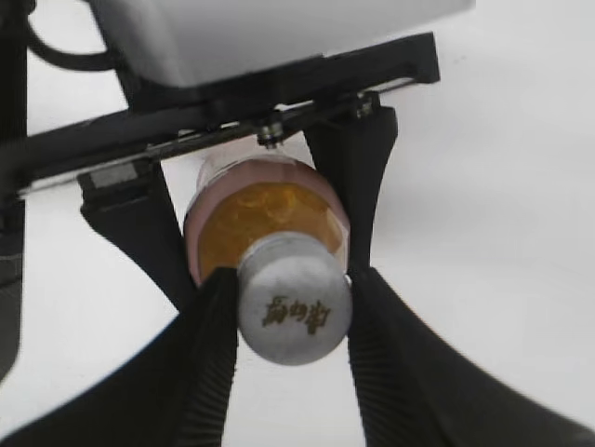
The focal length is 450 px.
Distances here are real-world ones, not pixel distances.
direct distance pixel (569,392)–pixel (370,200): 34.2 centimetres
pixel (165,71) range from camera: 7.5 centimetres
pixel (224,389) camera depth: 9.9 centimetres
pixel (534,171) ↔ pixel (224,389) distance: 32.9 centimetres
pixel (569,392) farther than pixel (370,200) by: 22.1 centimetres
pixel (534,171) z-depth: 35.5 centimetres
measured depth of pixel (1,159): 13.3 centimetres
distance camera to pixel (4,197): 13.9 centimetres
